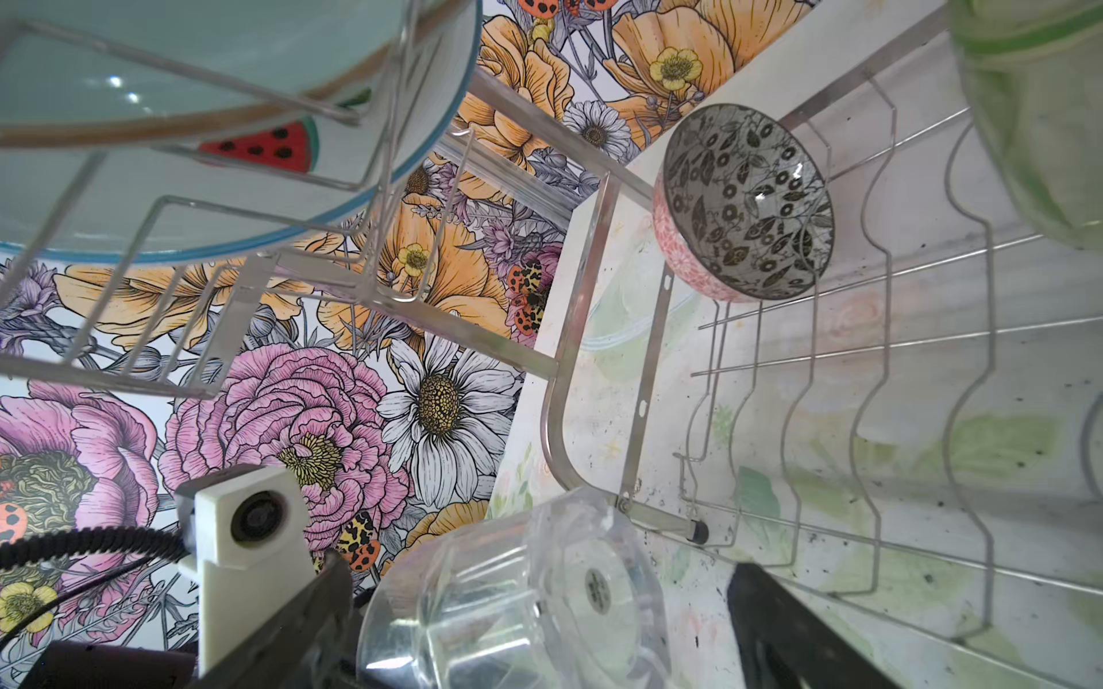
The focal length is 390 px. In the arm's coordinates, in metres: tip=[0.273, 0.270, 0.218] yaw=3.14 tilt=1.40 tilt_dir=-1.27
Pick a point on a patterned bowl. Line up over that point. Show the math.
Patterned bowl: at (748, 202)
Going straight down, the gripper lands at: (938, 657)
Offset right in the picture ≈ 0.059 m (measured in the arm's xy plane; from this camera angle, the point appears left of the landing spot)
Offset up in the picture ≈ 0.234 m
Picture right, in the arm's axes = (cos(yaw), sin(yaw)) = (cos(3.14), sin(3.14)) = (-1.000, 0.002)
Picture up, in the arm's axes = (-sin(yaw), cos(yaw)) = (-0.002, -1.000)
Move = offset right × picture right + offset up × picture up = 0.059 × (-1.000, 0.002) + 0.234 × (-0.002, -1.000) = (-0.059, -0.234) m
New position = tip + move = (0.273, 0.270) + (-0.059, -0.234) = (0.214, 0.036) m
Length of the move = √((-0.059)² + (-0.234)²) = 0.241 m
Lined up before the move (within 0.02 m)? 0.241 ≥ 0.02, so no
